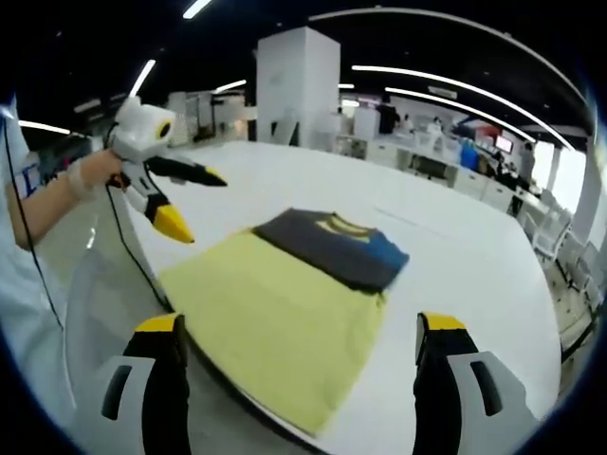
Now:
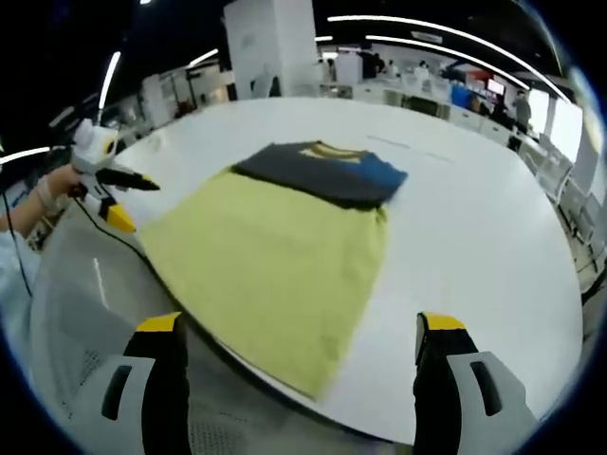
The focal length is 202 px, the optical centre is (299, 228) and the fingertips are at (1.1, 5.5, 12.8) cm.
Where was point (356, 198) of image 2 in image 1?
[362, 281]
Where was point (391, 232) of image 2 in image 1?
[388, 313]
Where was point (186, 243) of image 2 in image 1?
[209, 299]
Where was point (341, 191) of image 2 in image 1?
[350, 272]
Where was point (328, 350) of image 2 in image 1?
[327, 401]
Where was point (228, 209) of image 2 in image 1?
[248, 274]
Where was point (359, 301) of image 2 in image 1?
[356, 367]
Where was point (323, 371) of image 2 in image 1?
[322, 417]
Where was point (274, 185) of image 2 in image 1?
[291, 256]
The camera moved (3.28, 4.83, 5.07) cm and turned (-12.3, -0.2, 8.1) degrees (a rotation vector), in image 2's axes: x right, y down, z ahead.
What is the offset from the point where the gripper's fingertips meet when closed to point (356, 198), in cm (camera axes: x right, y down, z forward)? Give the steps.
Same point in image 1: (362, 281)
Lens distortion: too large to triangulate
Depth ~ 28.4 cm
Right of the camera ~ 8.2 cm
Down from the camera ~ -4.3 cm
Offset = (right, down, depth) - fingertips = (8.2, -4.3, 28.4) - (1.1, 5.5, 12.8) = (7.1, -9.8, 15.6) cm
Between the fingers? no
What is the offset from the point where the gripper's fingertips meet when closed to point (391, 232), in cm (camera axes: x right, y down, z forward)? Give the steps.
Same point in image 1: (388, 313)
Lens distortion: too large to triangulate
Depth ~ 24.9 cm
Right of the camera ~ 12.2 cm
Down from the camera ~ 0.6 cm
Offset = (right, down, depth) - fingertips = (12.2, 0.6, 24.9) - (1.1, 5.5, 12.8) = (11.1, -4.9, 12.1) cm
Between the fingers? no
